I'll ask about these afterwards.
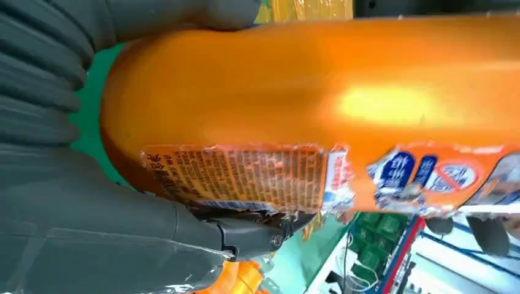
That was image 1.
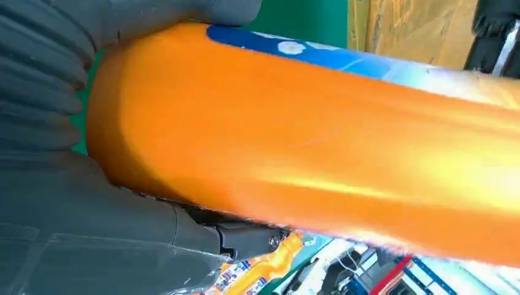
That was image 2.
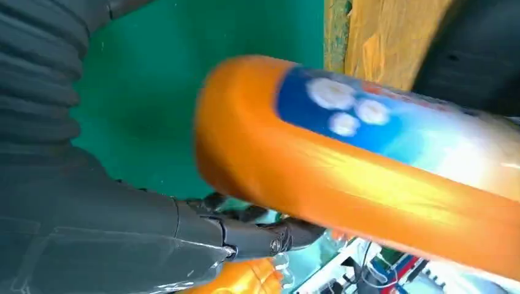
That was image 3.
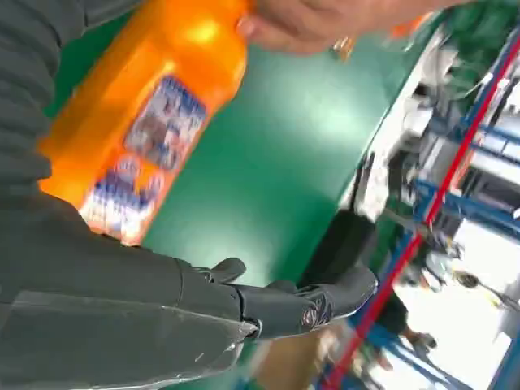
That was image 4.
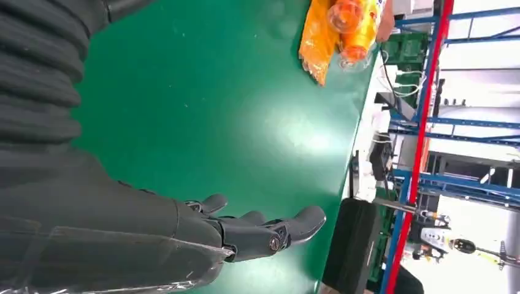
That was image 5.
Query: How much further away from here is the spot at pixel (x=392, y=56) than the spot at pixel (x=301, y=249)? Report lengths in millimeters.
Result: roughly 2248 mm
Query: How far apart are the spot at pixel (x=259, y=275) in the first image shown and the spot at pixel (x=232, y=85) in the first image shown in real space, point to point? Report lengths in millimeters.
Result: roughly 379 mm
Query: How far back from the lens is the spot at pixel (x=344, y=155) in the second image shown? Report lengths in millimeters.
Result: roughly 85 mm
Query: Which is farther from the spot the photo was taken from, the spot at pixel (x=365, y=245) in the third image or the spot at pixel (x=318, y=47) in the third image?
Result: the spot at pixel (x=365, y=245) in the third image
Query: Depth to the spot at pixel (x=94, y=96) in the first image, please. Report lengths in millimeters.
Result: roughly 215 mm
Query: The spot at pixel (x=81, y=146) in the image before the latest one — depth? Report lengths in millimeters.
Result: roughly 194 mm
